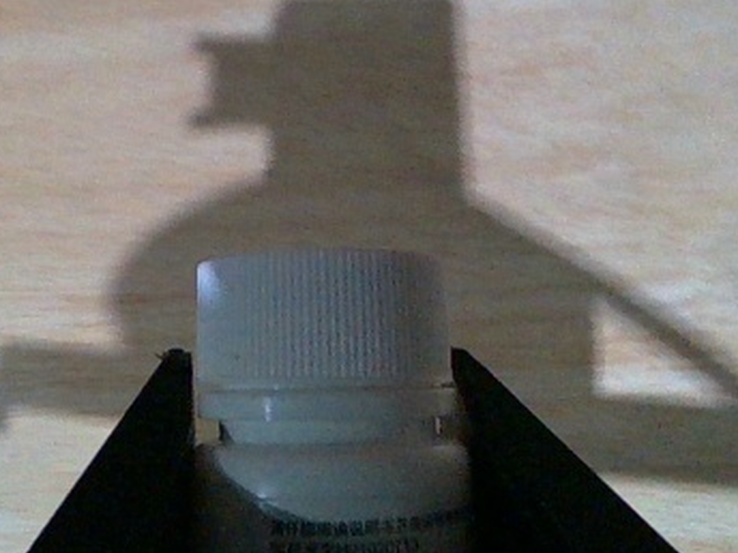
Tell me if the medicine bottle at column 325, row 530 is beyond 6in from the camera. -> nope
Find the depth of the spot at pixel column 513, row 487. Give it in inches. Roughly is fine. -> 3in from the camera.
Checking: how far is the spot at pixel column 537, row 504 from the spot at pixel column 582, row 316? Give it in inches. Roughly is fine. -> 4in or so.
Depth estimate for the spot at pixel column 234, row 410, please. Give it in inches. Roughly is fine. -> I'd say 3in.
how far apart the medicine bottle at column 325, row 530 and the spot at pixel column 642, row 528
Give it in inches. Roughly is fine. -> Approximately 1in.
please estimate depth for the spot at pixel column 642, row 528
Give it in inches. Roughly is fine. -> Roughly 3in.
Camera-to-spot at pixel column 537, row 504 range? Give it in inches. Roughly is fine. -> 3in.
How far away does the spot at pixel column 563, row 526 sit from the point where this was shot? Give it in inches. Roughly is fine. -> 3in, roughly.
